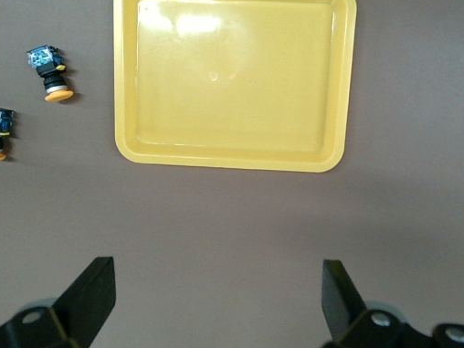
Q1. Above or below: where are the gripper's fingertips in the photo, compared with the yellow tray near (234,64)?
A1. below

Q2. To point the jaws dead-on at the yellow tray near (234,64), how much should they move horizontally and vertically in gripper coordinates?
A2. left by 0.2 centimeters, up by 12.7 centimeters

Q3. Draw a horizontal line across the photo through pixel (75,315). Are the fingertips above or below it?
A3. above

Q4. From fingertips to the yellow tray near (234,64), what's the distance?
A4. 39.8 centimeters

